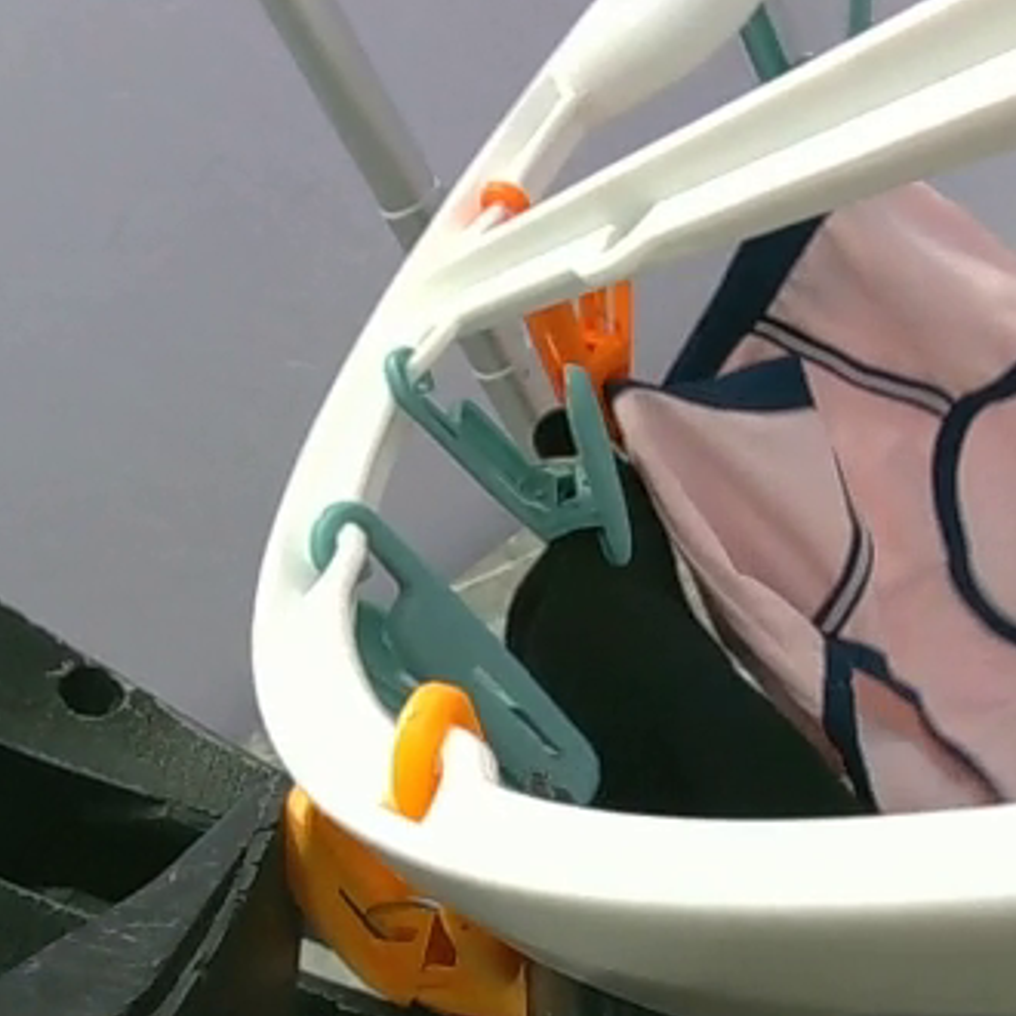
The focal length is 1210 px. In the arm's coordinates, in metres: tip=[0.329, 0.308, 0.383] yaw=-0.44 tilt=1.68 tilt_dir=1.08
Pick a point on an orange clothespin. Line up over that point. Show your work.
Orange clothespin: pixel (414, 946)
Going straight down, the gripper lands at: (411, 812)
Gap right in the image ~ -0.001 m
Gap up in the image ~ -0.017 m
Image right, in the arm's axes = (cos(yaw), sin(yaw)) = (cos(-0.44), sin(-0.44)) = (0.905, -0.426)
Image up, in the arm's axes = (-sin(yaw), cos(yaw)) = (0.426, 0.905)
Move = gap right * image right + gap up * image up = -0.001 * (0.905, -0.426) + (-0.017) * (0.426, 0.905) = (-0.008, -0.015) m
Target = tip + move = (0.329, 0.308) + (-0.008, -0.015) = (0.321, 0.293) m
Distance to move = sqrt((-0.008)**2 + (-0.015)**2) = 0.017 m
Lined up before the move (within 0.02 m)? 0.017 < 0.02, so yes
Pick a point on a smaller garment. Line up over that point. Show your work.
Smaller garment: pixel (571, 638)
Going straight down, the gripper lands at: (411, 812)
Gap right in the image ~ 0.019 m
Gap up in the image ~ 0.033 m
Image right, in the arm's axes = (cos(yaw), sin(yaw)) = (cos(-0.44), sin(-0.44)) = (0.905, -0.426)
Image up, in the arm's axes = (-sin(yaw), cos(yaw)) = (0.426, 0.905)
Move = gap right * image right + gap up * image up = 0.019 * (0.905, -0.426) + 0.033 * (0.426, 0.905) = (0.031, 0.022) m
Target = tip + move = (0.329, 0.308) + (0.031, 0.022) = (0.360, 0.330) m
Distance to move = sqrt(0.031**2 + 0.022**2) = 0.038 m
Lined up before the move (within 0.02 m)? 0.038 >= 0.02, so no
